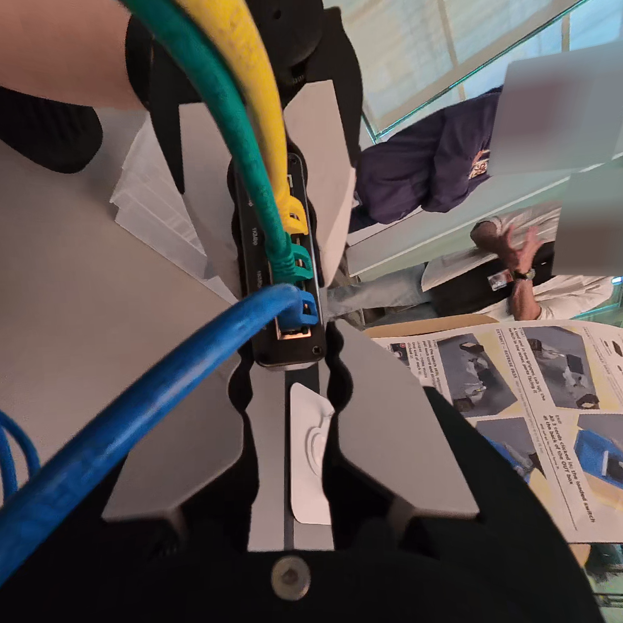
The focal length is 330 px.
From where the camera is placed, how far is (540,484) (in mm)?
385

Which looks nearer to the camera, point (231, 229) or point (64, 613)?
point (64, 613)

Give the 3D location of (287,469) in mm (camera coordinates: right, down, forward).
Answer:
(-38, 248, 491)

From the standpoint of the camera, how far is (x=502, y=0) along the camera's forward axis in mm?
2460

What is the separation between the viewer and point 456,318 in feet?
1.773

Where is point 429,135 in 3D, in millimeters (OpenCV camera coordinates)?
(415, -615, 1293)

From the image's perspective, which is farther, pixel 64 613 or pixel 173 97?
pixel 173 97

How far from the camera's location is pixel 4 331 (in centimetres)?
25.6

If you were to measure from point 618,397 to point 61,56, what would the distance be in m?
0.676

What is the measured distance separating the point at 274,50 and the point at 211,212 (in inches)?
3.03

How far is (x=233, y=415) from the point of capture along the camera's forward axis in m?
0.081

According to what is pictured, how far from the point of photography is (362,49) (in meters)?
2.612

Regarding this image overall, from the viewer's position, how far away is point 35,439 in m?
0.242

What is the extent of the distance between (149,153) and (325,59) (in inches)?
12.87

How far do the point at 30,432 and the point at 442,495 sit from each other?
31.0cm

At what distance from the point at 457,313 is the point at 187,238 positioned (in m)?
1.467

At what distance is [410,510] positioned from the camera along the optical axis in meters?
0.061

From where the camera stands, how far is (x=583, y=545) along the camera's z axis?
351 mm

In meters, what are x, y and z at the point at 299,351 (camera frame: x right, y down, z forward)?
(-0.005, 0.015, 0.121)

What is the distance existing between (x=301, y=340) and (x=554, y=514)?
42.8 cm
